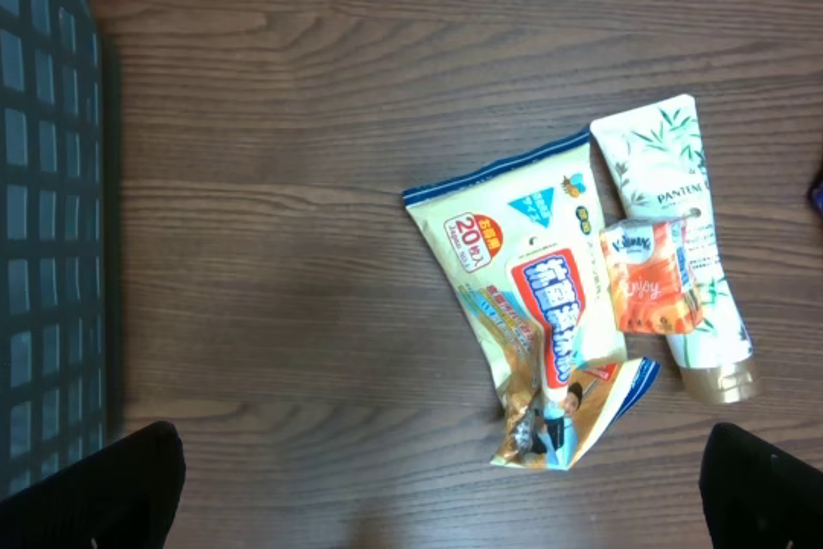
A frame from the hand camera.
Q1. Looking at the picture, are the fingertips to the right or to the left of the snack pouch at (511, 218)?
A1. left

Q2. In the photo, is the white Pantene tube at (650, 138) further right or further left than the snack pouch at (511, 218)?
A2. right

